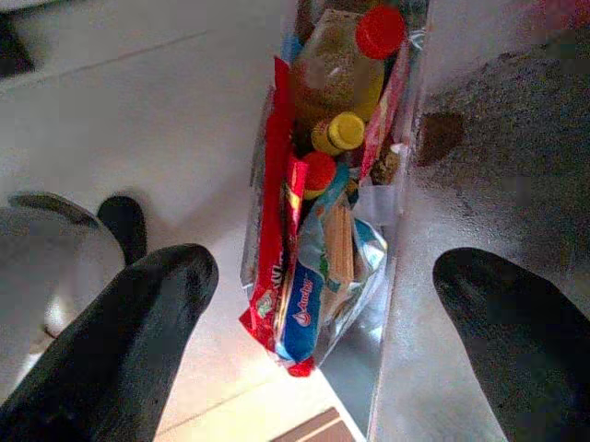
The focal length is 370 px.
Prompt: does the camera sit more than 20cm from the spot at pixel <448, 146>
A: Yes
B: No
Response: B

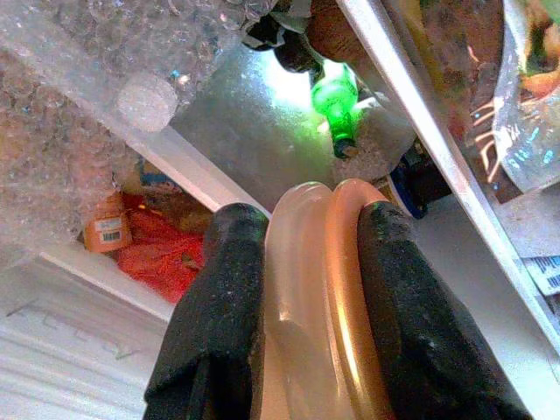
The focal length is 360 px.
Prompt: does the camera sit more than 92cm from the spot at pixel <275, 58>
A: No
B: Yes
Response: A

